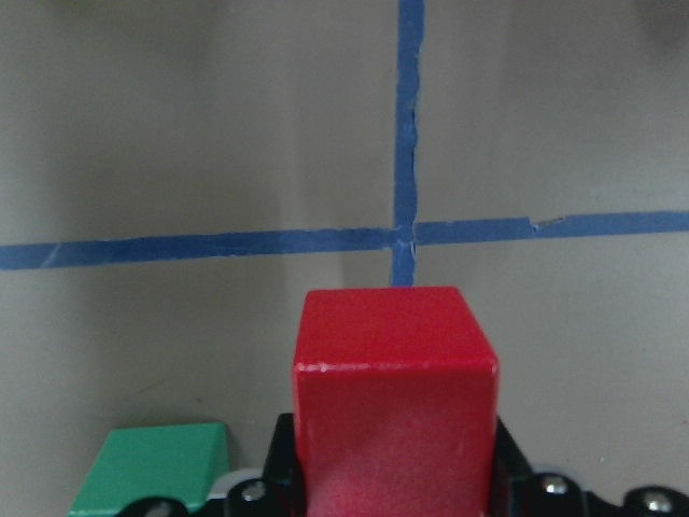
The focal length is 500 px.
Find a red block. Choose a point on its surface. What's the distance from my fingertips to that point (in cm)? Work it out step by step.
Where the fingertips would meet: pixel (386, 439), depth ≈ 16.0 cm
Red block: pixel (395, 365), depth ≈ 11.5 cm
Forward = object depth - fingertip depth = 11.5 - 16.0 = -4.5 cm
Right of the fingertips ≈ -0.1 cm
Down from the fingertips ≈ -3.3 cm
Total distance = √(forward² + right² + down²) = √((-4.5)² + (-0.1)² + (-3.3)²) = 5.6 cm
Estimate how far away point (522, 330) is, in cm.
22.8
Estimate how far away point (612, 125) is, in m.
0.204
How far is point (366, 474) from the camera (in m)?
0.118
